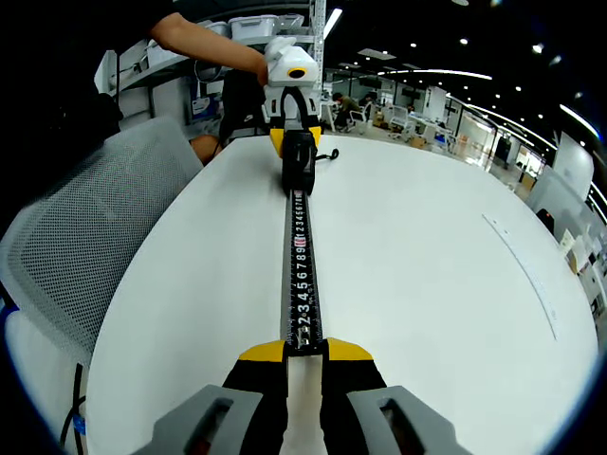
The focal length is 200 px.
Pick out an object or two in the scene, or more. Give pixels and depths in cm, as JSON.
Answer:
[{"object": "blade", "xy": [302, 275], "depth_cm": 15.7}]

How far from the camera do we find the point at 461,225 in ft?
0.84

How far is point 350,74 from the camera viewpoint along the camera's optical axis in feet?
12.39

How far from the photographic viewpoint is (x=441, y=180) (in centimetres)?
39.1

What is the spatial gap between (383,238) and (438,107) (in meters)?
5.81

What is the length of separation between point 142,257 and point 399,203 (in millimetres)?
356

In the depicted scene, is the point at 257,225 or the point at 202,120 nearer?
the point at 257,225

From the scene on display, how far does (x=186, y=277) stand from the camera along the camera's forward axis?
162 mm

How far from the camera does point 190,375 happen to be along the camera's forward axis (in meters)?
0.10

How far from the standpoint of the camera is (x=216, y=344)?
122mm

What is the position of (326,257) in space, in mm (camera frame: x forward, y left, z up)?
(192, -20, -15)

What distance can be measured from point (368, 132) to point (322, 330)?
4276 mm

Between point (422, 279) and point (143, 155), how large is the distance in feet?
1.43

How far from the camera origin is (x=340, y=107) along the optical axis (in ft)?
9.76

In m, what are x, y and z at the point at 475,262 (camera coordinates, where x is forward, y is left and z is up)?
(0.196, -0.226, -0.027)

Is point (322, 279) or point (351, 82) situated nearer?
point (322, 279)

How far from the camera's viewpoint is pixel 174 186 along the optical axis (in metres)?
0.31
